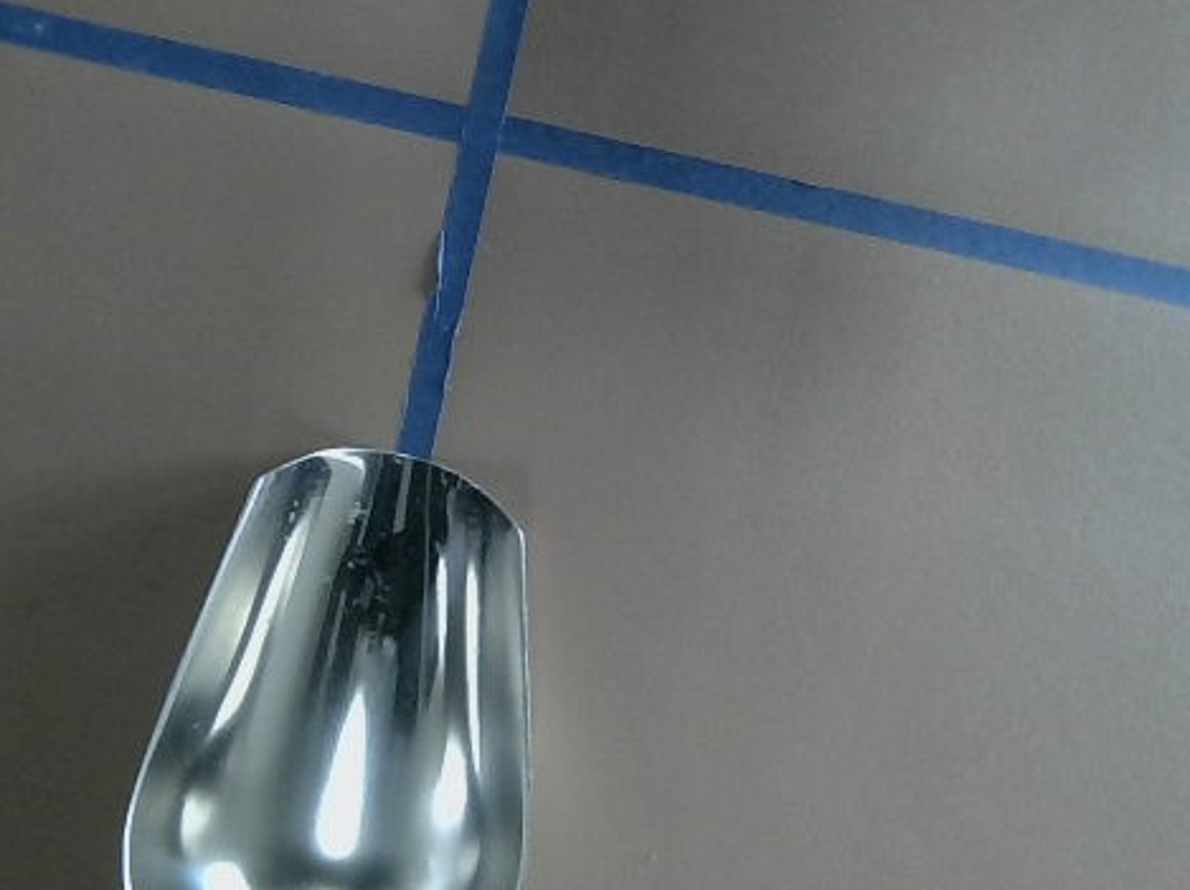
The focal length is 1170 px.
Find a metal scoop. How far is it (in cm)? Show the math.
Pixel: (328, 815)
Edges: (133, 796), (526, 796)
Span in pixels = 526 − 133 = 393 px
True span ≈ 9.8 cm
Distance from the camera = focal length × true span / span in pixels = 1170 × 9.8 / 393 = 29.2 cm
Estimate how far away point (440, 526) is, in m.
0.31
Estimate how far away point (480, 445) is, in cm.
32.3
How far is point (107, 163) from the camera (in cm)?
31.2
